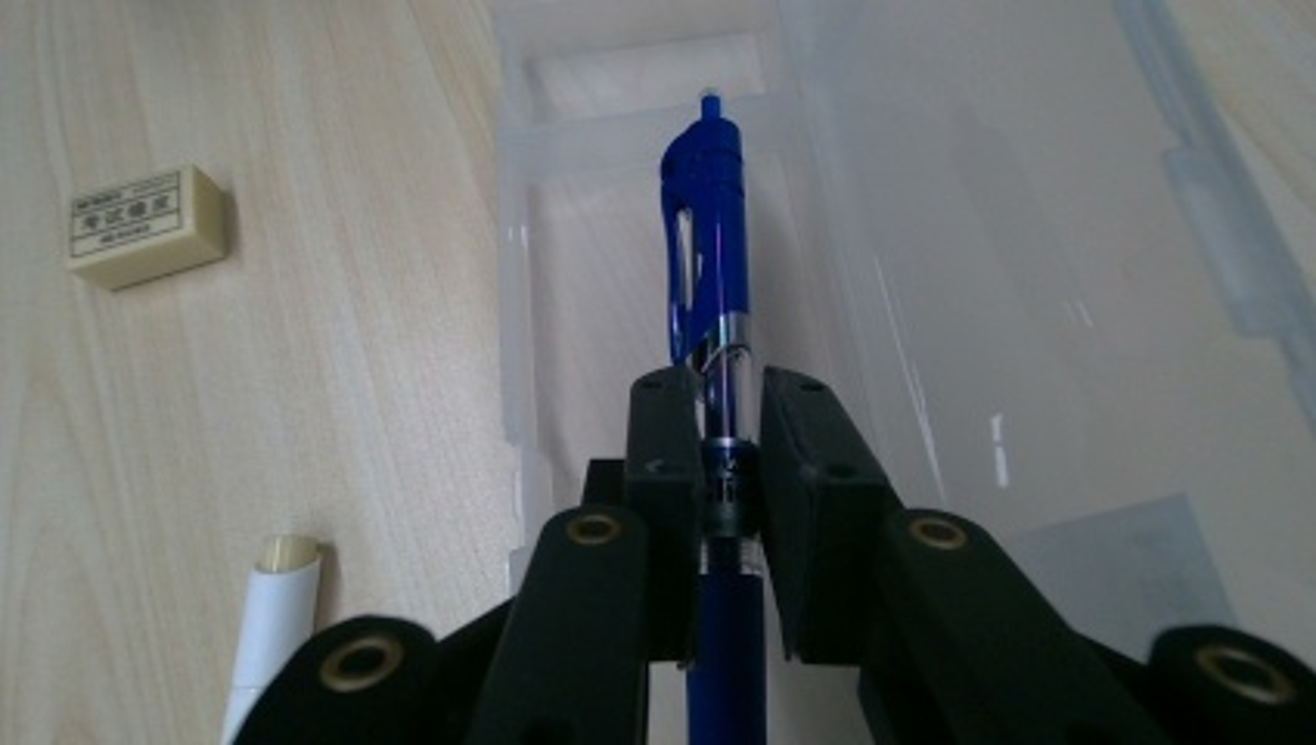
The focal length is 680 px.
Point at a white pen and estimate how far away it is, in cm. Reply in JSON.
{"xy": [280, 585], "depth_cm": 13.3}
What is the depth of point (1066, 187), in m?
0.164
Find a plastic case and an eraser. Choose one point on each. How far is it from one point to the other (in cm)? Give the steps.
Plastic case: at (1028, 280), depth ≈ 15.6 cm
Eraser: at (144, 225), depth ≈ 16.4 cm
Offset in the image plane ≈ 21.3 cm
Depth offset = 16.4 − 15.6 = 0.8 cm
Distance = √(offset in the image plane² + depth offset²) = √(21.3² + 0.8²) = 21.3 cm
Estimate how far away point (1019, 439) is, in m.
0.144
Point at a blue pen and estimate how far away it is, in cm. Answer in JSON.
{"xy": [699, 159], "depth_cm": 10.6}
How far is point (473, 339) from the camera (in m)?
0.161
